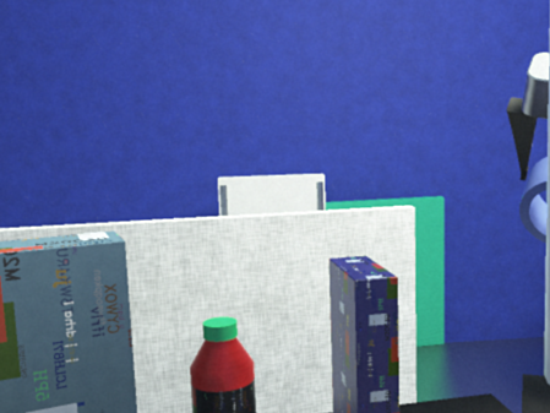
the surface at (270, 352) camera range ... 96 cm.
distance from camera to the bottle at (223, 402) ... 57 cm.
the box at (21, 365) vs the surface at (323, 331) closest ... The box at (21, 365).
the surface at (212, 373) camera depth ... 57 cm.
spatial distance the surface at (212, 373) to the box at (21, 365) ... 15 cm.
